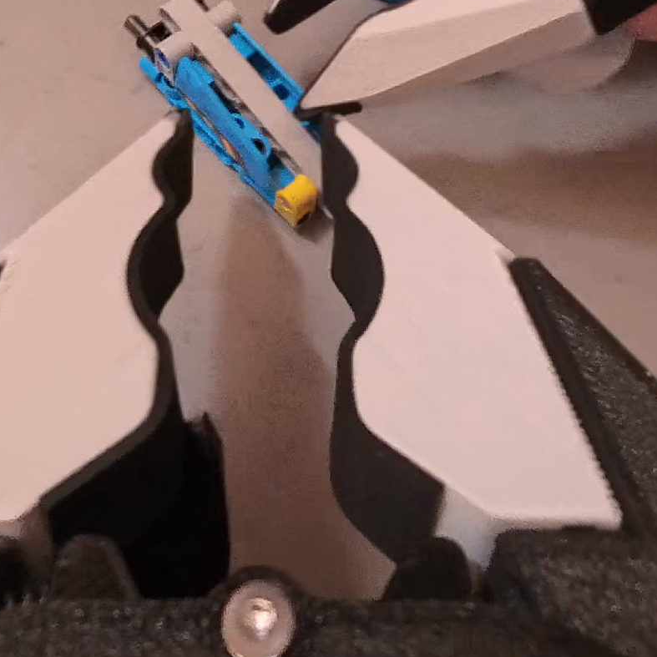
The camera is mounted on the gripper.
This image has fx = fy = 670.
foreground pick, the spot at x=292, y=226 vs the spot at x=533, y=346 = spot at x=533, y=346
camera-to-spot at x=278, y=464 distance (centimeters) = 16.4
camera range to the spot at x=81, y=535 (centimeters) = 6.9
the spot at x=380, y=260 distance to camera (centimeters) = 9.6
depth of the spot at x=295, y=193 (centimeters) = 16.1
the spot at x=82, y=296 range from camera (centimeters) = 8.6
